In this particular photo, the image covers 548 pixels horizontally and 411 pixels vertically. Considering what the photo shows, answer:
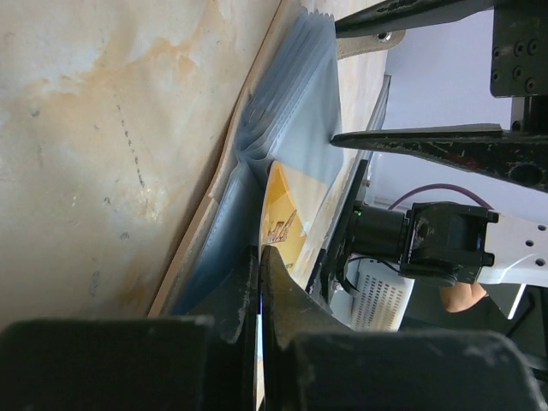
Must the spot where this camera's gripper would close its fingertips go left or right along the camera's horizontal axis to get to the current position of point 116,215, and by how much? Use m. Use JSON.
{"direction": "left", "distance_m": 0.031}

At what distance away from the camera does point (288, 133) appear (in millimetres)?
135

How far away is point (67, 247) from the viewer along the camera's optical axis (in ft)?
0.241

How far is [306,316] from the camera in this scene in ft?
0.260

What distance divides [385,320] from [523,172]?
2.594 feet

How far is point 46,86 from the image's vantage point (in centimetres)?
6.2

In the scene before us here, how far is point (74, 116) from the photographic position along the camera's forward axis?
0.224 ft

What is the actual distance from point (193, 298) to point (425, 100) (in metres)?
0.638

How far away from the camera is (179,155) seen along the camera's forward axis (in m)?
0.104

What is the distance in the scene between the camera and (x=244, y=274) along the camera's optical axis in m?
0.109

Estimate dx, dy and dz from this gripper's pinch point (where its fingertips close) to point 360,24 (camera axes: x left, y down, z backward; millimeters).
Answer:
(-42, -95, -7)

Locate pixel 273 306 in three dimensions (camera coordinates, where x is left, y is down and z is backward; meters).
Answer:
(0.000, 0.023, -0.085)

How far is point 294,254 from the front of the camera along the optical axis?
19.2cm

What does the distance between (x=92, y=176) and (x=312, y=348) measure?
6.2 cm

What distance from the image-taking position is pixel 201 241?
0.391 ft

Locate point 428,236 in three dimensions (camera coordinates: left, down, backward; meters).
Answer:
(-0.162, 0.033, -0.393)

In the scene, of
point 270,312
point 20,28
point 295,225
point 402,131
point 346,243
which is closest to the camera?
point 20,28

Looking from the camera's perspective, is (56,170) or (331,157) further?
(331,157)

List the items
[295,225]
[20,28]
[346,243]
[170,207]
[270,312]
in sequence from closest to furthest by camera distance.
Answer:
[20,28] < [270,312] < [170,207] < [295,225] < [346,243]

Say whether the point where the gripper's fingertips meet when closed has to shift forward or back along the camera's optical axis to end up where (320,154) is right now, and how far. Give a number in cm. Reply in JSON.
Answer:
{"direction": "forward", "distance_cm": 2.7}

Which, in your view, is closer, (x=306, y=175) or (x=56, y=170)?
(x=56, y=170)

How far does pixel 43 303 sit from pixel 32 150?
3.0 cm

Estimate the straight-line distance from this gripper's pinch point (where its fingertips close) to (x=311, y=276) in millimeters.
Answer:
221

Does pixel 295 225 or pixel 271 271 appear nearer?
pixel 271 271

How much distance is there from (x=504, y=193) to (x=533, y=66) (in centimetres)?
63.0

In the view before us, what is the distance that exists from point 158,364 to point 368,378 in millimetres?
17

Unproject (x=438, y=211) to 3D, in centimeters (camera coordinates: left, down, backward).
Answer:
(-17.5, 0.6, -39.8)
